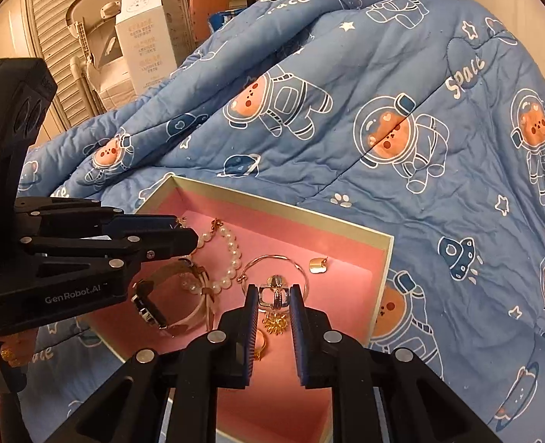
- Say how far the small gold charm at pixel (316,266) is from the watch at pixel (165,301).
1) 6.3 centimetres
2) 3.0 centimetres
3) 13.0 centimetres
4) 1.5 centimetres
- 3
- Need depth of the small gold charm at pixel (316,266) from the camera.
1) 18.6 centimetres
2) 10.1 centimetres
3) 34.3 centimetres
- 1
- Determine whether the white carton at pixel (146,48) is located at a distance greater than 60 centimetres from the camera.
1) No
2) Yes
- 1
- Find the depth of the watch at pixel (165,301).
1) 64.1 centimetres
2) 27.0 centimetres
3) 41.6 centimetres
4) 17.6 centimetres
- 4
- So how far away from us is the spot at pixel (153,180) in this picture?
1) 27.1 centimetres
2) 14.6 centimetres
- 1
- How far back from the lens is the spot at pixel (202,328)?
1) 32.4 centimetres
2) 22.8 centimetres
3) 11.2 centimetres
4) 16.0 centimetres
- 4
